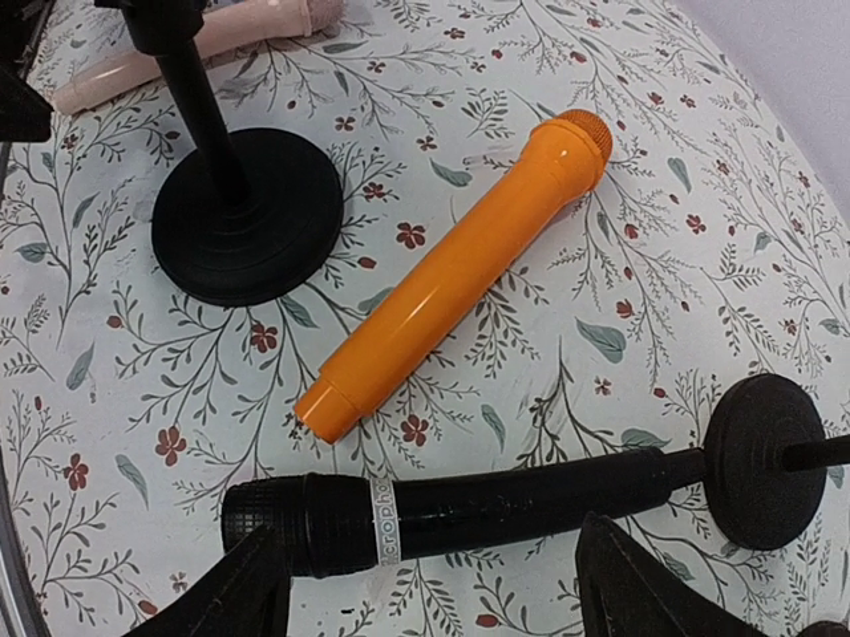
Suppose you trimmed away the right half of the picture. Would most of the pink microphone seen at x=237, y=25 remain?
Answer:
yes
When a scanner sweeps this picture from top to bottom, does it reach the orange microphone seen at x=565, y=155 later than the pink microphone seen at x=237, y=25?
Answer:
yes
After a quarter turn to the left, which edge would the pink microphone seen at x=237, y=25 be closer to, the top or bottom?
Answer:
bottom
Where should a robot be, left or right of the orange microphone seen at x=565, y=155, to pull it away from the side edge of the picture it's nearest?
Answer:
left
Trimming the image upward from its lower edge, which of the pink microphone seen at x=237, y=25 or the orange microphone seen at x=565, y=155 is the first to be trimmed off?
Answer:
the orange microphone
